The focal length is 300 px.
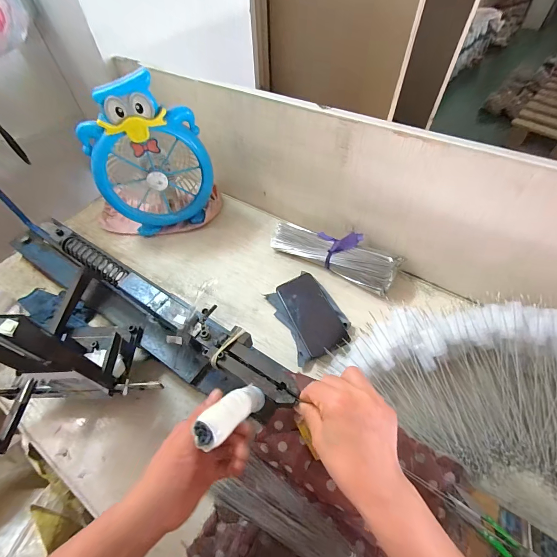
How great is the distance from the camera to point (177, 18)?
29.50 inches

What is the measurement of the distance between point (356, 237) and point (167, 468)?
468 mm

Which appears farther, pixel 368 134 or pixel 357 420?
pixel 368 134

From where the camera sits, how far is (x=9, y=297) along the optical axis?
1.968 feet

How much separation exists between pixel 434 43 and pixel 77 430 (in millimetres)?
2545

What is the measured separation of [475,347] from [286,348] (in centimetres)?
30.3

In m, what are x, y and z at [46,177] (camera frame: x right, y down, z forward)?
(-0.696, -0.303, 0.889)

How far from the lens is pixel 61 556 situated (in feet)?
0.82

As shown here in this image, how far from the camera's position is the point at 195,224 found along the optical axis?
2.328 feet

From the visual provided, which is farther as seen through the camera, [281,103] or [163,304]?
[281,103]

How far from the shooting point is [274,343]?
532 millimetres

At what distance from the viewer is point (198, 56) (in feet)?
2.71

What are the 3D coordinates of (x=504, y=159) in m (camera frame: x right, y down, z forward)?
(0.301, -0.158, 0.394)

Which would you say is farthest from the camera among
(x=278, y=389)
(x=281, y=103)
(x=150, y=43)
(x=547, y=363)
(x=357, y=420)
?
(x=150, y=43)

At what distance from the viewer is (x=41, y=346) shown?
31.6cm

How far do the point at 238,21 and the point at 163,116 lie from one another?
0.54 m

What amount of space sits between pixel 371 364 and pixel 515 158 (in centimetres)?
33.7

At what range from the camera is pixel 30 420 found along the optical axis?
47.6 centimetres

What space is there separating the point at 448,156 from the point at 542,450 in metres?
0.43

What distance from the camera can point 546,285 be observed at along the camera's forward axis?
1.509 feet

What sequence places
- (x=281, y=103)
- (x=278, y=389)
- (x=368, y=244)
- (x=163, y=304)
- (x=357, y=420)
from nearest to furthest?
(x=357, y=420) → (x=278, y=389) → (x=163, y=304) → (x=281, y=103) → (x=368, y=244)

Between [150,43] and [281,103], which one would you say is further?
[150,43]

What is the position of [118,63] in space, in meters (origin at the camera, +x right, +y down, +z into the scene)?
(-0.372, -0.498, 0.688)
